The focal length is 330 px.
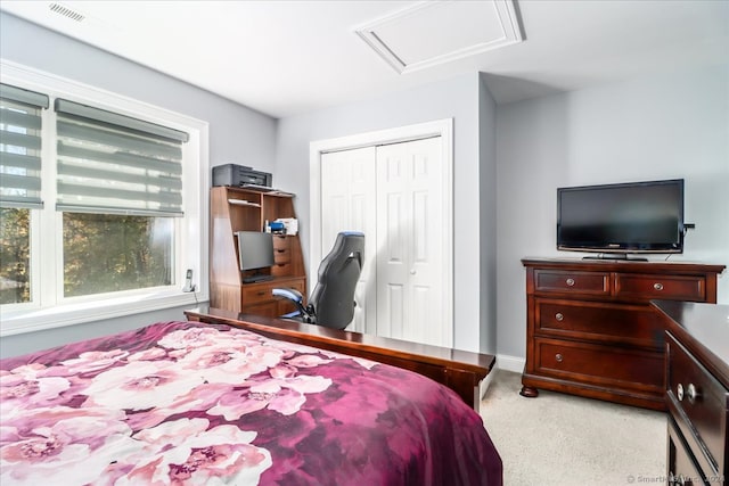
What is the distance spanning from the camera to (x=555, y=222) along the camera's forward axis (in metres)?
2.95

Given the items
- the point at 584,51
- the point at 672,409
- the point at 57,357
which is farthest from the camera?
the point at 584,51

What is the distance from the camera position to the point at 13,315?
6.34 feet

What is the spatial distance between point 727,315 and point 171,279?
332cm

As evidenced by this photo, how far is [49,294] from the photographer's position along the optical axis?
2.14 m

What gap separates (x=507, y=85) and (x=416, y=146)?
0.89 meters

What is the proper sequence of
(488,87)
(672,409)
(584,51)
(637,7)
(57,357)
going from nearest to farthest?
(672,409)
(57,357)
(637,7)
(584,51)
(488,87)

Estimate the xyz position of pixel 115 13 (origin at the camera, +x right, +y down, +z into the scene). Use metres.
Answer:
(-1.41, -1.31, 1.88)

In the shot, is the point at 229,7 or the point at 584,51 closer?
the point at 229,7

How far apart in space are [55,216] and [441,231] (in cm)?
272

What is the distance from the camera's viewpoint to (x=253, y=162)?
3.39 meters

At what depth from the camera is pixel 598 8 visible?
1820 mm

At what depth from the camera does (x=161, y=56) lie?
233 centimetres

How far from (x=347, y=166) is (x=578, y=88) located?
210 centimetres

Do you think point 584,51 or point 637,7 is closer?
point 637,7

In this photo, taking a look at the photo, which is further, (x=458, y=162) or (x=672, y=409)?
(x=458, y=162)

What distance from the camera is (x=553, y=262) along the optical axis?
7.91ft

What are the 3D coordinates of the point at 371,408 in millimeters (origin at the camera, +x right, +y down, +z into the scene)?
(19, 420, 840)

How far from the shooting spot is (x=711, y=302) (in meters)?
1.98

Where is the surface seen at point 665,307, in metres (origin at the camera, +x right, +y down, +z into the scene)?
(0.92, 0.20, 1.01)

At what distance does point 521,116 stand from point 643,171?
1.07 metres

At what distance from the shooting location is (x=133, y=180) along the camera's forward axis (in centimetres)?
253

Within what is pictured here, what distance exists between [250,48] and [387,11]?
976 mm
